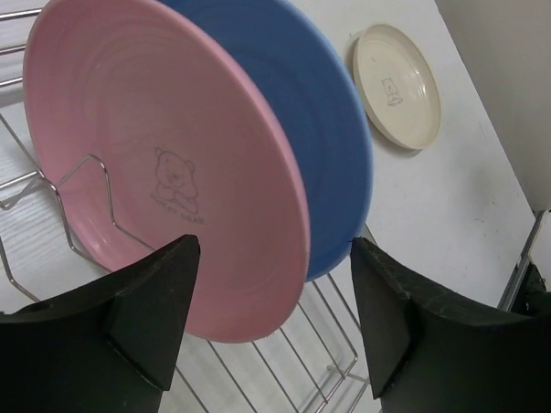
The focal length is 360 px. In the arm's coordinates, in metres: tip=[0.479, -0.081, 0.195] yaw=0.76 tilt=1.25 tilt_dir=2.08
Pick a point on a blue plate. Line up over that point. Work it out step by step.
Blue plate: pixel (293, 64)
Going straight down, the gripper lands at: (148, 275)
Offset right in the image ~ 0.013 m
Offset up in the image ~ 0.097 m
Image right, in the arm's axes = (cos(yaw), sin(yaw)) = (cos(0.76), sin(0.76)) = (0.725, 0.689)
Image up, in the arm's axes = (-sin(yaw), cos(yaw)) = (-0.689, 0.725)
Move = offset right * image right + offset up * image up = 0.013 * (0.725, 0.689) + 0.097 * (-0.689, 0.725) = (-0.057, 0.079) m
New position = tip + move = (0.479, -0.081) + (-0.057, 0.079) = (0.422, -0.002) m
Distance to move = sqrt((-0.057)**2 + 0.079**2) = 0.097 m
Lined up already (within 0.02 m)? 0.097 >= 0.02, so no
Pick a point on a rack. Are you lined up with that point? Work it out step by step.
Rack: pixel (287, 375)
Going straight down, the gripper lands at: (148, 275)
Offset right in the image ~ 0.144 m
Offset up in the image ~ -0.088 m
Image right, in the arm's axes = (cos(yaw), sin(yaw)) = (cos(0.76), sin(0.76)) = (0.725, 0.689)
Image up, in the arm's axes = (-sin(yaw), cos(yaw)) = (-0.689, 0.725)
Move = offset right * image right + offset up * image up = 0.144 * (0.725, 0.689) + (-0.088) * (-0.689, 0.725) = (0.165, 0.035) m
New position = tip + move = (0.479, -0.081) + (0.165, 0.035) = (0.644, -0.046) m
Distance to move = sqrt(0.165**2 + 0.035**2) = 0.169 m
Lined up (within 0.02 m)? 0.169 >= 0.02, so no
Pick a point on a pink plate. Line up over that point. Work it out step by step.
Pink plate: pixel (129, 86)
Going straight down, the gripper lands at: (148, 275)
Offset right in the image ~ -0.054 m
Offset up in the image ~ 0.083 m
Image right, in the arm's axes = (cos(yaw), sin(yaw)) = (cos(0.76), sin(0.76)) = (0.725, 0.689)
Image up, in the arm's axes = (-sin(yaw), cos(yaw)) = (-0.689, 0.725)
Move = offset right * image right + offset up * image up = -0.054 * (0.725, 0.689) + 0.083 * (-0.689, 0.725) = (-0.096, 0.023) m
New position = tip + move = (0.479, -0.081) + (-0.096, 0.023) = (0.383, -0.058) m
Distance to move = sqrt((-0.096)**2 + 0.023**2) = 0.099 m
Lined up already (within 0.02 m)? 0.099 >= 0.02, so no
